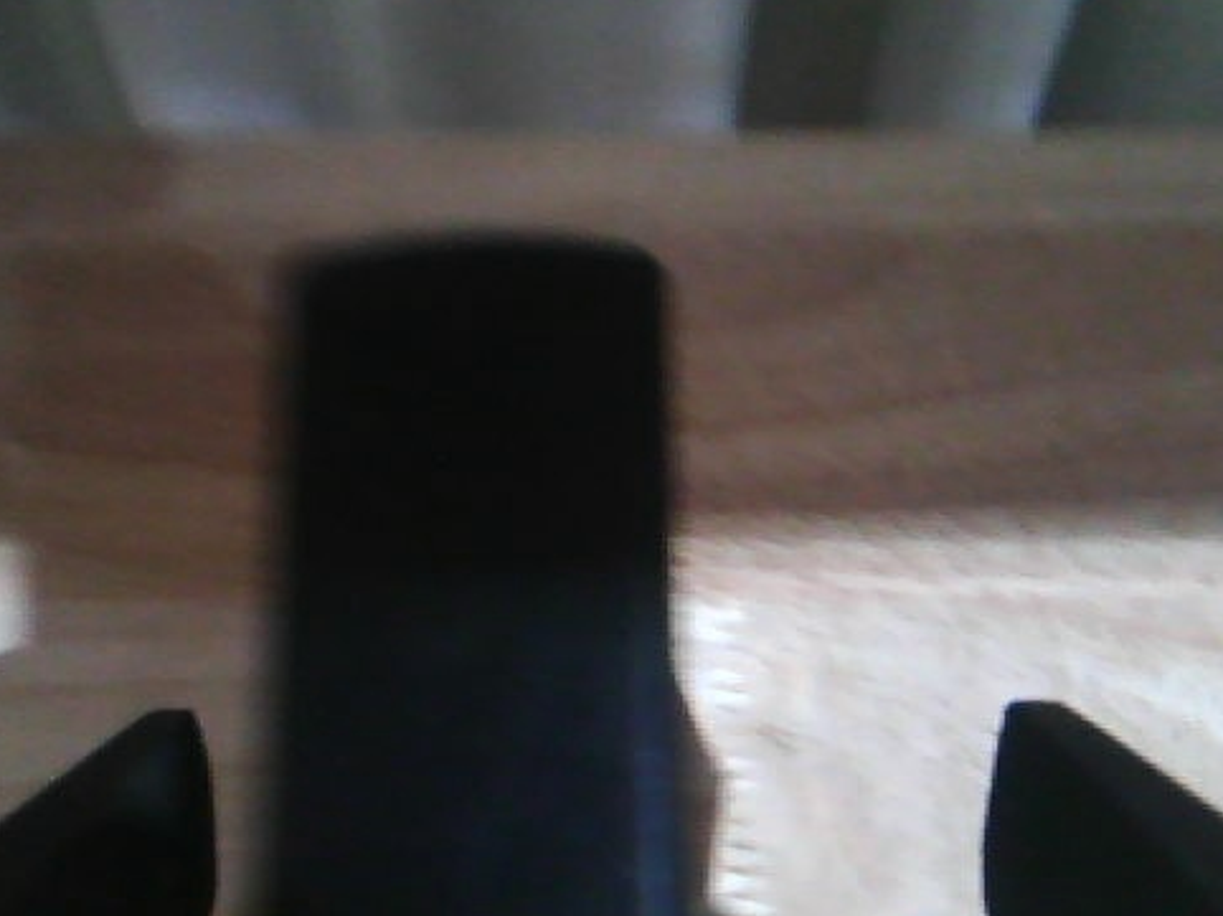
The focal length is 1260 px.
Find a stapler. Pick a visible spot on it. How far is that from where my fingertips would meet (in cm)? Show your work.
Where the fingertips would meet: pixel (600, 801), depth: about 12.0 cm
Stapler: pixel (470, 688), depth: about 12.0 cm
Ahead = object depth - fingertip depth = 12.0 - 12.0 = 0.0 cm
Right of the fingertips: about -1.2 cm
Down from the fingertips: about -1.1 cm
Straight-line distance = sqrt(ahead^2 + right^2 + down^2) = sqrt(0.0^2 + (-1.2)^2 + (-1.1)^2) = 1.6 cm
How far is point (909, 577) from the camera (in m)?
0.20
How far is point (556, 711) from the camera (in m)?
0.12
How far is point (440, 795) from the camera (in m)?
0.12
